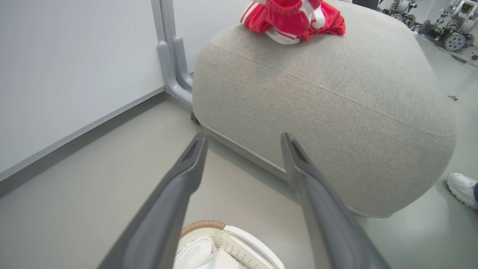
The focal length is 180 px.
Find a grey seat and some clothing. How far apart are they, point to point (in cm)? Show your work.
Grey seat: at (337, 90), depth ≈ 31.6 cm
Clothing: at (292, 19), depth ≈ 32.8 cm
Gap in the image plane ≈ 15.0 cm
Depth gap = 32.8 - 31.6 = 1.2 cm
Straight-line distance = √(gap in the image plane² + depth gap²) = √(15.0² + 1.2²) = 15.0 cm
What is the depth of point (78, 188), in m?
0.45
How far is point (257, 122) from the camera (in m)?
0.40
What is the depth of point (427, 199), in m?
0.56
